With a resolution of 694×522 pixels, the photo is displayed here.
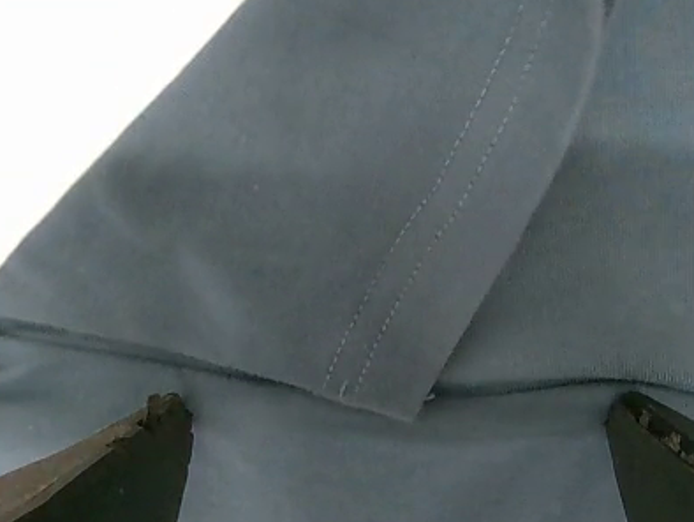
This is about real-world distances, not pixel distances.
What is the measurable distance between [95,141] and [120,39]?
0.021 metres

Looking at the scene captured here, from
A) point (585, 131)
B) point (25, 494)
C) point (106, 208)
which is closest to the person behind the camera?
point (25, 494)

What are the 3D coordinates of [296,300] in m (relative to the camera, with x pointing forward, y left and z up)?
(0.139, 0.010, -0.008)

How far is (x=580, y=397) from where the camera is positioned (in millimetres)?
138

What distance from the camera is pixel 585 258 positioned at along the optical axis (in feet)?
0.429

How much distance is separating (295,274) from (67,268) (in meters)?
0.050

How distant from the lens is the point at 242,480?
15.8 centimetres

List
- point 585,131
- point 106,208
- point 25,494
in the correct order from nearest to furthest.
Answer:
point 25,494, point 585,131, point 106,208

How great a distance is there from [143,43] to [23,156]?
37 mm

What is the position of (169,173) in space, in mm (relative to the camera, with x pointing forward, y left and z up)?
(141, 35, 17)

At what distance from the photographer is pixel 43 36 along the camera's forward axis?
0.146 meters

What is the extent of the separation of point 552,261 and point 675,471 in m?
0.045

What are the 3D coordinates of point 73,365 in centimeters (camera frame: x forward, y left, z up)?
(15.7, 6.0, -2.3)

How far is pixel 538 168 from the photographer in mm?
125

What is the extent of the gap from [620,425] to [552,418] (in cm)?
1.4

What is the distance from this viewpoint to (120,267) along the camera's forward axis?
14.8 cm

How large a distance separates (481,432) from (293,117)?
0.247 ft

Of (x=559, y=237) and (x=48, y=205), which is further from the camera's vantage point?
(x=48, y=205)

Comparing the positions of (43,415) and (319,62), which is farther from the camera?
(43,415)

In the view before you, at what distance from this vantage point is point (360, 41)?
0.128 m

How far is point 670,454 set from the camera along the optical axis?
109 millimetres

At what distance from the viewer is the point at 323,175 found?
0.435ft

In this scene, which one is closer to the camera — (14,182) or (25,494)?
(25,494)
